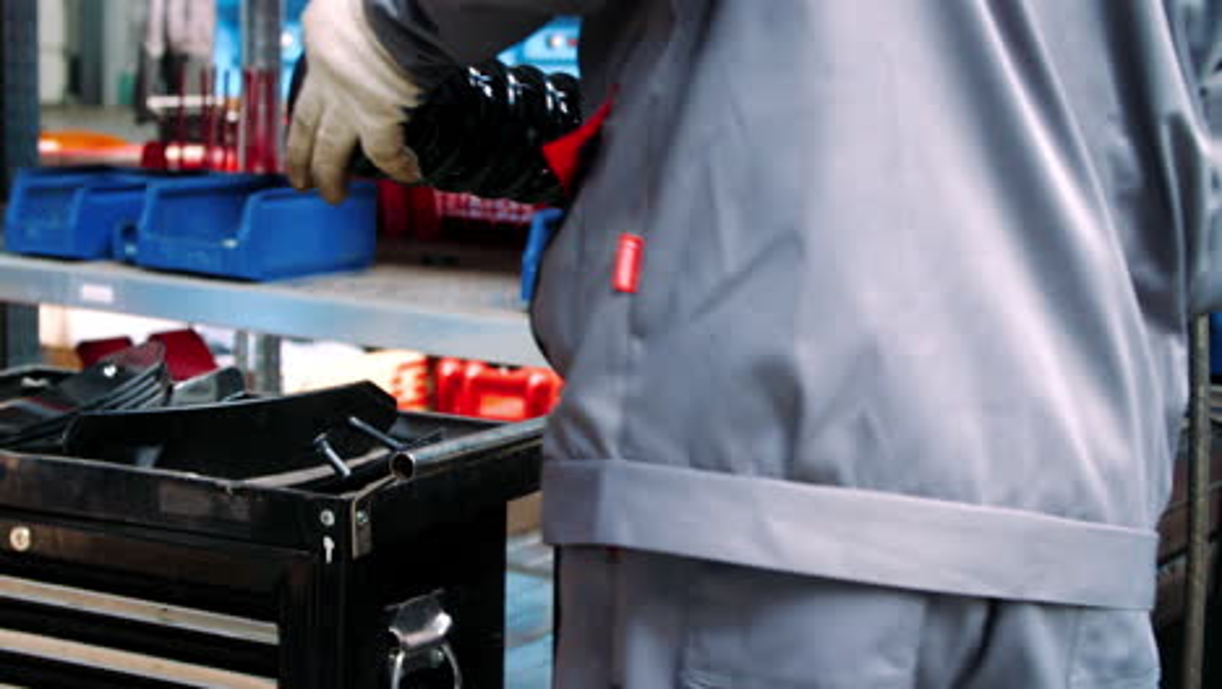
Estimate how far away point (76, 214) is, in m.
2.621
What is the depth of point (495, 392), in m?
3.061
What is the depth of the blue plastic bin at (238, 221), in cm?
250.8
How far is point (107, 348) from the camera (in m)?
3.125
